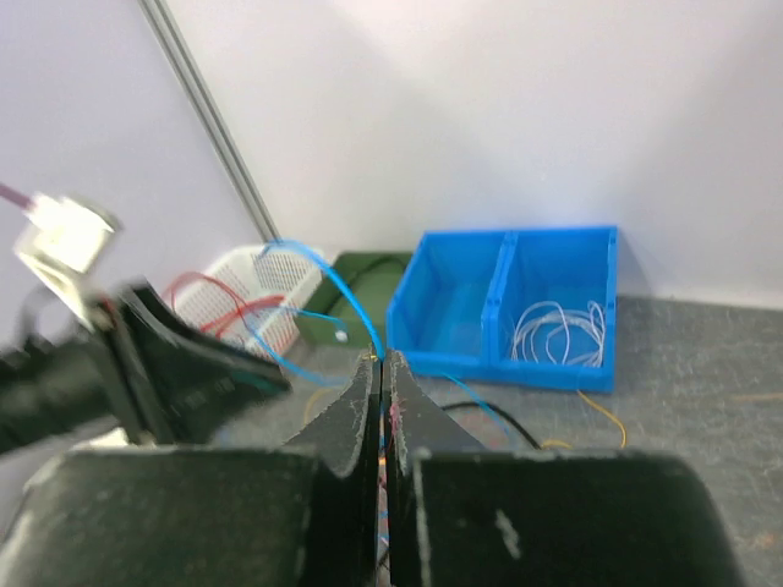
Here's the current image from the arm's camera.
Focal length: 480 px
Please work out how wide the blue bin located at x=469, y=284 is. Roughly is fine.
299 millimeters
how far away is the blue bin located at x=469, y=284 from the camera in this shot
Roughly is fine.
849 millimeters
what is distance between the blue bin located at x=469, y=284 and the green box located at x=371, y=274
Roughly is fine.
207 millimeters
Tell me the distance from the camera to the green box. Roughly is fine.
953 millimeters
